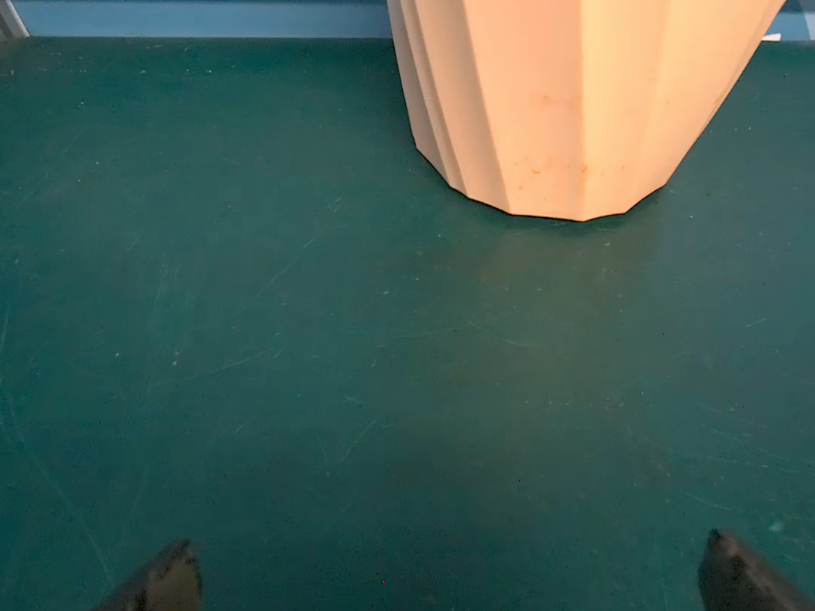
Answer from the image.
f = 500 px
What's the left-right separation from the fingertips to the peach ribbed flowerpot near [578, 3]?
right: 4.0 cm
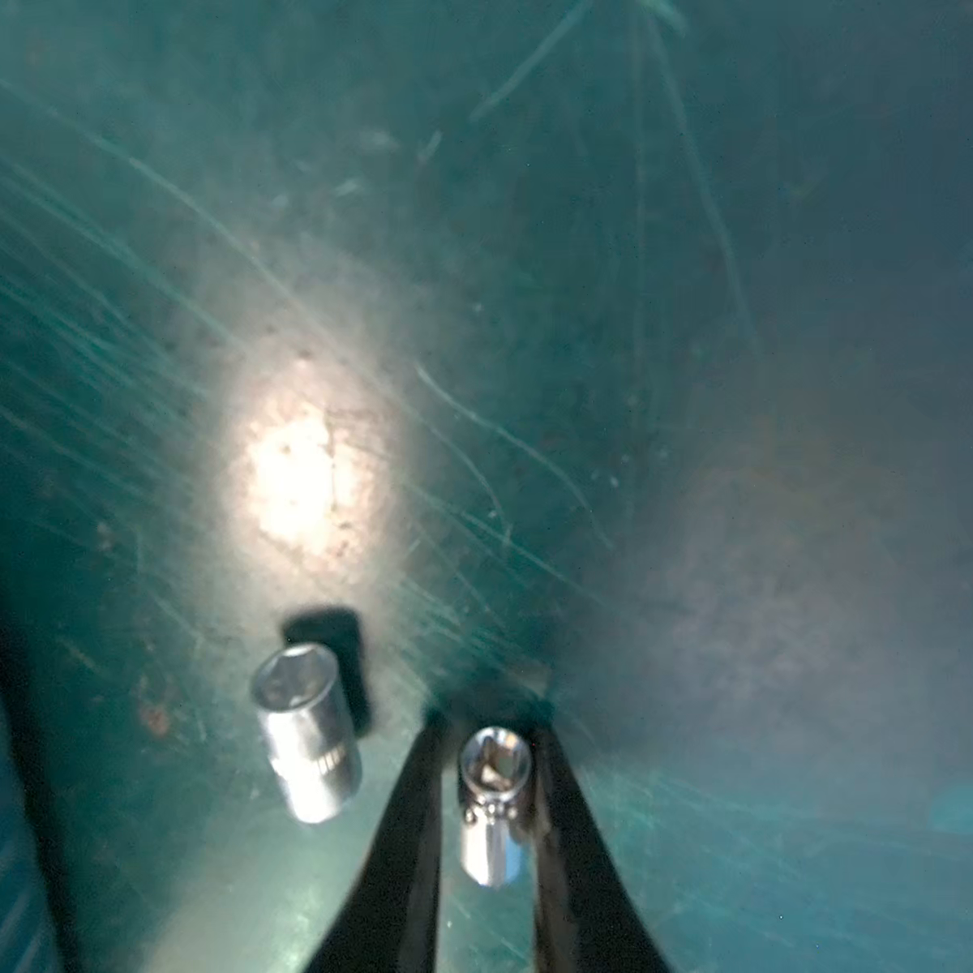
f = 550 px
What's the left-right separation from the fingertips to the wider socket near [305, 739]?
left: 2.3 cm
